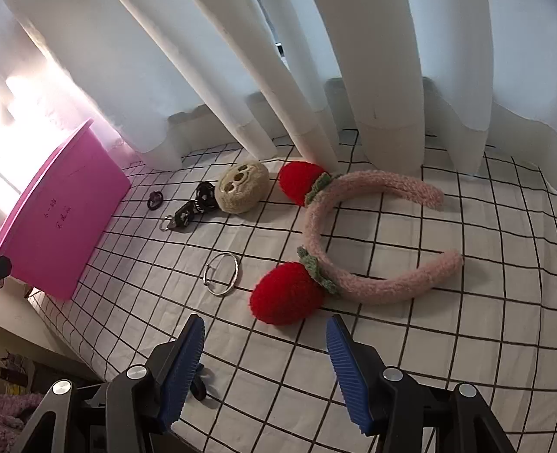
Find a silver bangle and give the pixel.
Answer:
[221, 273]

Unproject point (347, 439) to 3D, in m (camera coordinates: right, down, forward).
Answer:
(0.058, 0.166, 0.156)

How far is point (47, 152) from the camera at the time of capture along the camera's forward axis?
559 mm

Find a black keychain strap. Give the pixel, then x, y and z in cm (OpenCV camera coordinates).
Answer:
(190, 214), at (-12.4, -1.9, 36.6)

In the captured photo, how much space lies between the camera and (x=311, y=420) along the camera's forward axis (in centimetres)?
17.5

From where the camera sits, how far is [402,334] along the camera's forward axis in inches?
7.66

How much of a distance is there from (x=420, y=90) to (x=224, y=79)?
23.0 centimetres

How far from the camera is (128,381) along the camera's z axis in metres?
0.062

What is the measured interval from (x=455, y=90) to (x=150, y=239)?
0.459m

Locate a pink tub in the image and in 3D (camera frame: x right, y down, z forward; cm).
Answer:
(60,225), at (-39.1, -1.7, 36.4)

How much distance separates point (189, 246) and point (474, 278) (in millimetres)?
338

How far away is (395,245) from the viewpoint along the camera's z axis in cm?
24.8

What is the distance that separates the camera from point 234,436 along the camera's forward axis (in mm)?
182

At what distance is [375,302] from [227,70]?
14.08 inches

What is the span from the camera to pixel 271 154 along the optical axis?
15.32 inches

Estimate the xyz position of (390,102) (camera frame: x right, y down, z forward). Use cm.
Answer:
(11.1, -12.6, 22.7)

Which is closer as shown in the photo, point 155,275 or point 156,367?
point 156,367

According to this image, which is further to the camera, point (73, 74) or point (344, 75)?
point (73, 74)

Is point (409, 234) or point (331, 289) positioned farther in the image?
point (409, 234)

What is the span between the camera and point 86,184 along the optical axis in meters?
0.415

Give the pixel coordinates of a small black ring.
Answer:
[154, 200]
